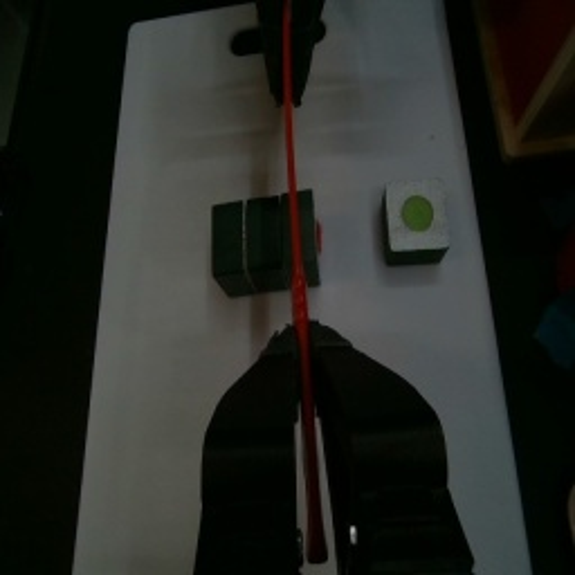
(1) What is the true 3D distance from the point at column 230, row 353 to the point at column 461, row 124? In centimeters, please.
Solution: It's about 20.7 centimeters.
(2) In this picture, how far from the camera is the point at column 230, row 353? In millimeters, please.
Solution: The depth is 236 millimeters.
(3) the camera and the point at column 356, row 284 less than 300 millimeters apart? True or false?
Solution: true
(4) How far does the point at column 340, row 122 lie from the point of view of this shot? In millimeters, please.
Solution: About 268 millimeters.
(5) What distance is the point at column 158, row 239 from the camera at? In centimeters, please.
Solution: It's about 26.2 centimeters away.
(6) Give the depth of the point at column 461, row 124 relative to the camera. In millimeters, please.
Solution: 256 millimeters.
